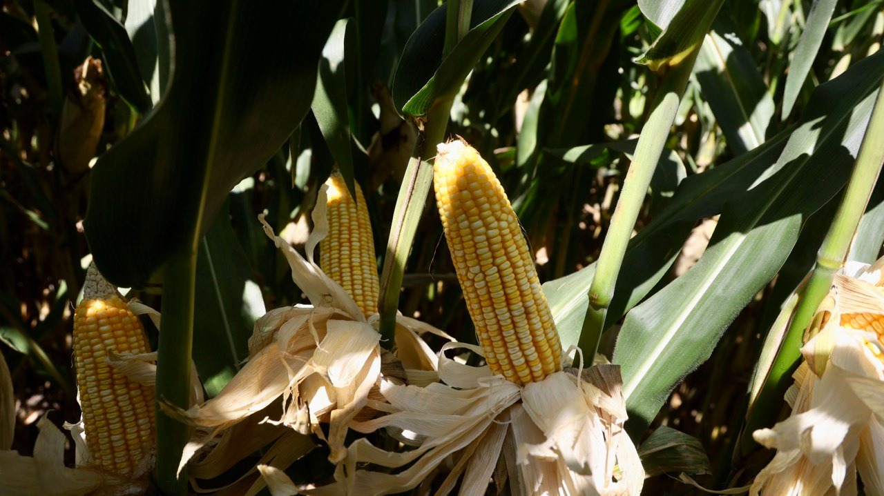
> How wide does the dried corn husk @ <303, 368> measure? I need it in m. A rough figure will do. Format: JSON
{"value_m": 0.15}
> Which is farther from the spot the photo was taken from, the curved leaf blade @ <659, 239> or the dried corn husk @ <303, 368>? Format: JSON
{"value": "curved leaf blade"}
> Compute the depth of the pale husk leaf @ <314, 274> in camera coordinates. I need it in m. A rough figure will do. Format: JSON
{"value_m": 0.63}
> How wide is the corn cob tip @ <495, 268>, so I know how far to open the claw? I need it in m. A rough figure will do. Format: JSON
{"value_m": 0.05}
